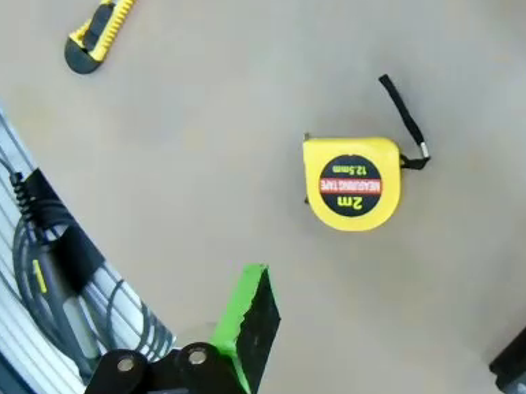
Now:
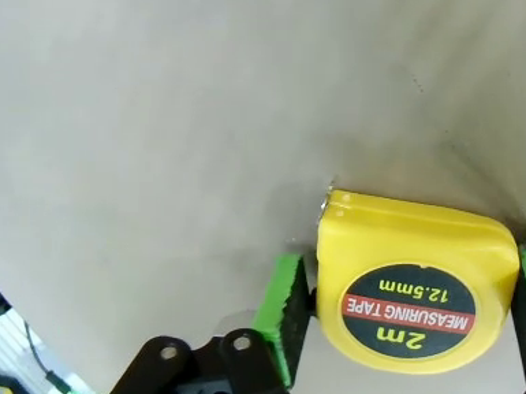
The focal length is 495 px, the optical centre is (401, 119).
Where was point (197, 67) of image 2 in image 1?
[241, 104]
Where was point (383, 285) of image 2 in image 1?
[335, 169]
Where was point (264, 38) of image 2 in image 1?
[267, 84]
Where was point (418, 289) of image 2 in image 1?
[351, 168]
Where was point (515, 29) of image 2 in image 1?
[363, 52]
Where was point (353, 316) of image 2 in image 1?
[325, 192]
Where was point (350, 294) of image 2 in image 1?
[321, 178]
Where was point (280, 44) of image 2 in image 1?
[273, 84]
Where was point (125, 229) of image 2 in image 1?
[212, 201]
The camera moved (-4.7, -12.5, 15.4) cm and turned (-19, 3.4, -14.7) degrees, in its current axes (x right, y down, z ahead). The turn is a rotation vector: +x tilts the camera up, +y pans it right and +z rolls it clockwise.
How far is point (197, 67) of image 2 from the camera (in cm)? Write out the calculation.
Match in image 1: (241, 104)
Lens distortion: too large to triangulate
Estimated depth ≈ 13.2 cm
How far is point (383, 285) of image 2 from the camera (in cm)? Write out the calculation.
Match in image 1: (335, 169)
Lens distortion: too large to triangulate
Estimated depth ≈ 13.1 cm
